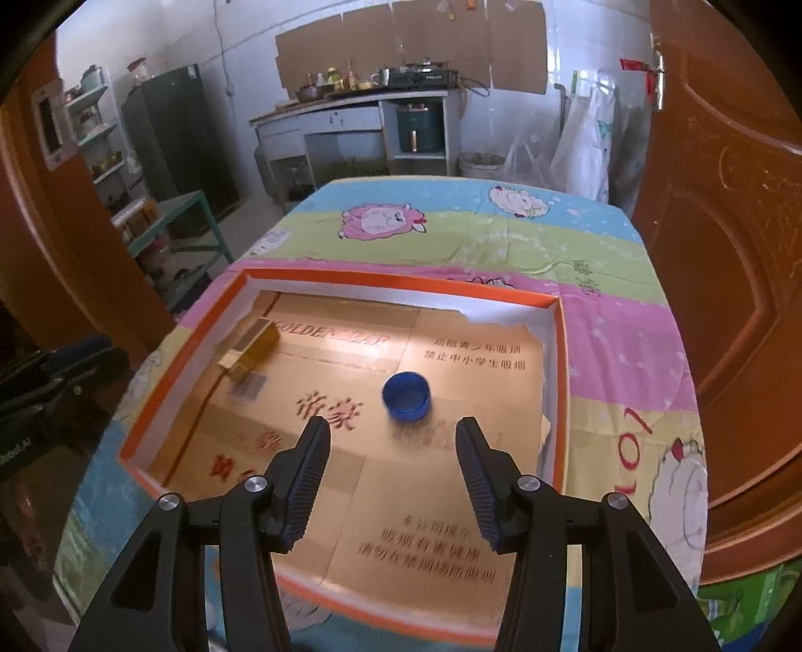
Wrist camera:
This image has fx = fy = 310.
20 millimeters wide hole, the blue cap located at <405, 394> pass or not nope
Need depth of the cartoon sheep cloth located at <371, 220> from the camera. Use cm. 39.1
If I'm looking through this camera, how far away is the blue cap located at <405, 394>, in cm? 19.6
